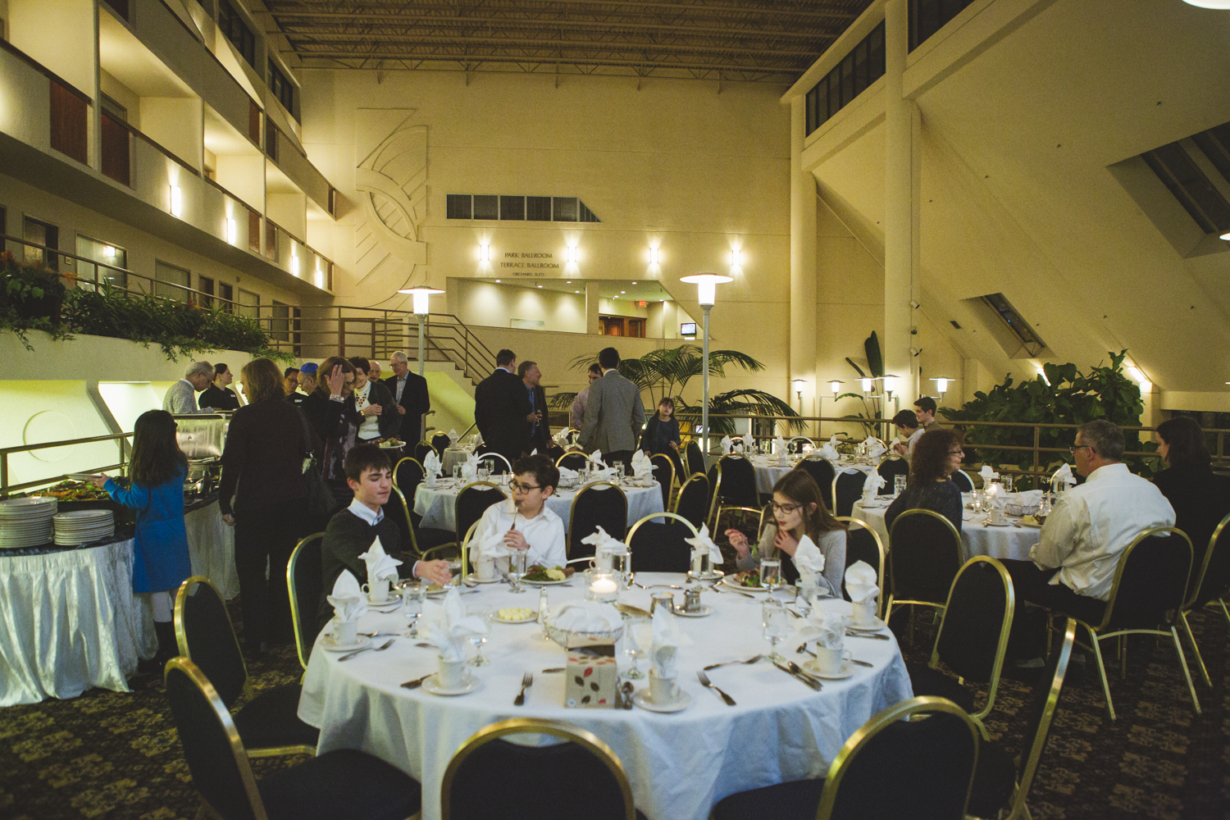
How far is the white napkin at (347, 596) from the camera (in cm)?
222.1
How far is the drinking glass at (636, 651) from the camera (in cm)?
196.4
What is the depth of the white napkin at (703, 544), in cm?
282.5
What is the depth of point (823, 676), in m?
1.99
